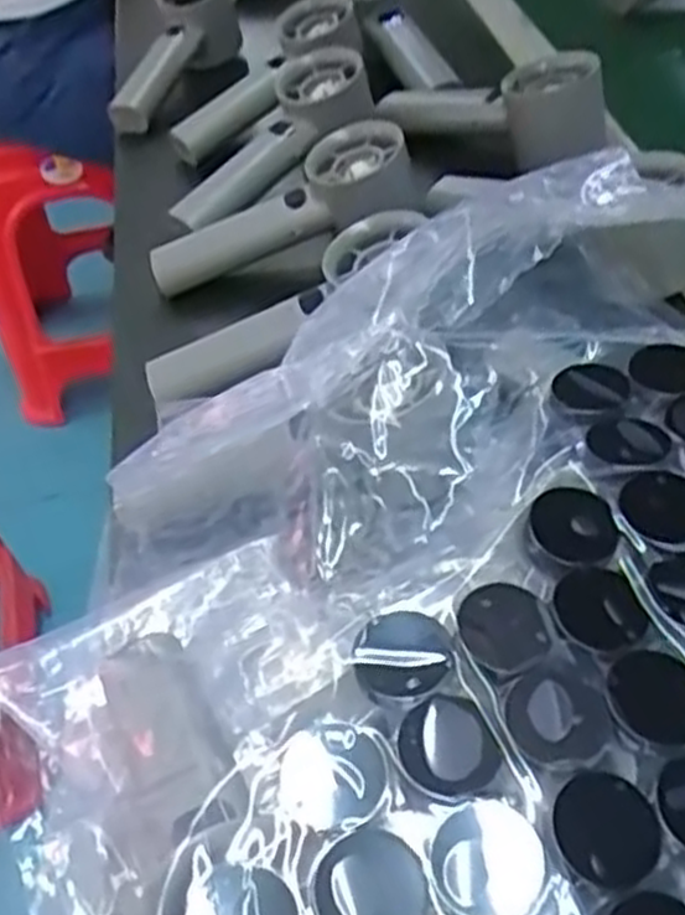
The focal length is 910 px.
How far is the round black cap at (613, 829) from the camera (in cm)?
24.1
